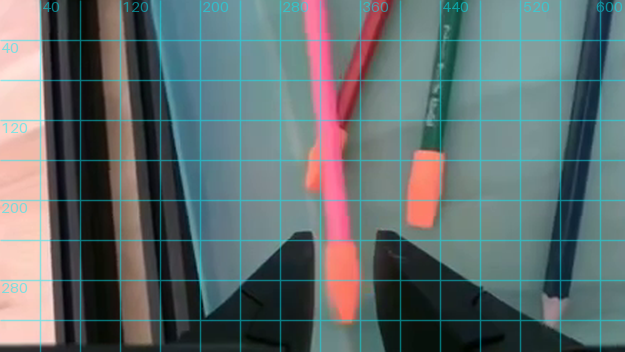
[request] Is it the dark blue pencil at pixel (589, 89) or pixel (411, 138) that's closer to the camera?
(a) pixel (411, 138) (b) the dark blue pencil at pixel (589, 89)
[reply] (b)
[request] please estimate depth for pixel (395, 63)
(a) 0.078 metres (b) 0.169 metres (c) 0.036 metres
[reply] (b)
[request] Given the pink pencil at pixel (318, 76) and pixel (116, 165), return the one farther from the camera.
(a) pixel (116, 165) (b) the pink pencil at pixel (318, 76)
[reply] (a)
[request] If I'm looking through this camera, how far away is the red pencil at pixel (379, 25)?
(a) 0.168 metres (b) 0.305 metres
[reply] (a)
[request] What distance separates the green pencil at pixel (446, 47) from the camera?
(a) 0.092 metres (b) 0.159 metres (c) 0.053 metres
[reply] (b)
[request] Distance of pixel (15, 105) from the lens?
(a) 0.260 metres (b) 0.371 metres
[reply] (a)
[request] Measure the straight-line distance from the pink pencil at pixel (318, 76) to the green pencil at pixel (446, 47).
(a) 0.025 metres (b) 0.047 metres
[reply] (b)
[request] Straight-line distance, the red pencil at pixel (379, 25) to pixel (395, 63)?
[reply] 0.015 metres
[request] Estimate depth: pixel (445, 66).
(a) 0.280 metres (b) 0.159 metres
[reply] (b)
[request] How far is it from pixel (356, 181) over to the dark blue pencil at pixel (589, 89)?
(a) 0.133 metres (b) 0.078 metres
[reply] (b)
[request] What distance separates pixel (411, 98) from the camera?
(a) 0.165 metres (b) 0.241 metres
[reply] (a)
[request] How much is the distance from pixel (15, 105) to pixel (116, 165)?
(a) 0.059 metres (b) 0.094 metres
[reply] (b)
